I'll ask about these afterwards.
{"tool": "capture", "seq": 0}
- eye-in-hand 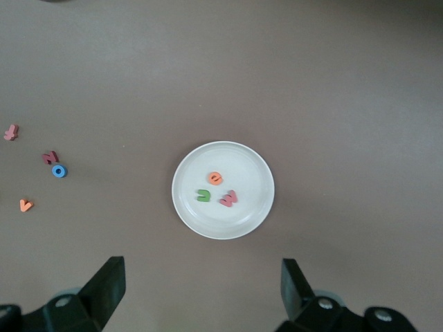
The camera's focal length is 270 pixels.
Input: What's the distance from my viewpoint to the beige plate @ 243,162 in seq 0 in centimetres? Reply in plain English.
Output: The scene depth at the beige plate @ 243,162 in seq 0 is 52.5 centimeters.
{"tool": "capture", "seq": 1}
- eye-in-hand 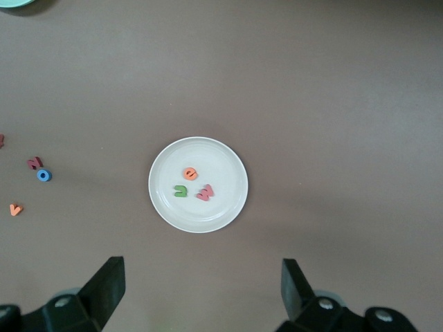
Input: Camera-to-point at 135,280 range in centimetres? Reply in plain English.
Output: From the viewpoint of this photo, the point at 135,280 is 60.6 centimeters away.
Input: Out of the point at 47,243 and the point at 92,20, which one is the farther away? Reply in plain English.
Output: Out of the point at 47,243 and the point at 92,20, the one further from the camera is the point at 47,243.
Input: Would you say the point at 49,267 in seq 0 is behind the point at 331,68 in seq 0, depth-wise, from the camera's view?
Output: yes
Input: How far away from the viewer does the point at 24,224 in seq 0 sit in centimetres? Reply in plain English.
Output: By my estimate, the point at 24,224 in seq 0 is 55.9 centimeters from the camera.
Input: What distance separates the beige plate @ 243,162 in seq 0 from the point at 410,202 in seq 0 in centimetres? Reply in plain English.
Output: The 3D distance between the beige plate @ 243,162 in seq 0 and the point at 410,202 in seq 0 comes to 36.0 centimeters.
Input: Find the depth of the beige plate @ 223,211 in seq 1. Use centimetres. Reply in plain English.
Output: By my estimate, the beige plate @ 223,211 in seq 1 is 56.0 centimeters from the camera.
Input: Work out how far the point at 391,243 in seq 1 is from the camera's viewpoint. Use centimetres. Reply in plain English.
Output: The point at 391,243 in seq 1 is at a depth of 56.6 centimeters.
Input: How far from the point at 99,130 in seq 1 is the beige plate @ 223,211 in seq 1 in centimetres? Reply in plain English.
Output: The real-world distance between the beige plate @ 223,211 in seq 1 and the point at 99,130 in seq 1 is approximately 30.4 centimeters.
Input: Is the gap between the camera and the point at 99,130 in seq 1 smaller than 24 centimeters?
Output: no
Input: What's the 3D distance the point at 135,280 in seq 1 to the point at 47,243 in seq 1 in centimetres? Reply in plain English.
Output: The segment joining the point at 135,280 in seq 1 and the point at 47,243 in seq 1 has a length of 21.4 centimeters.
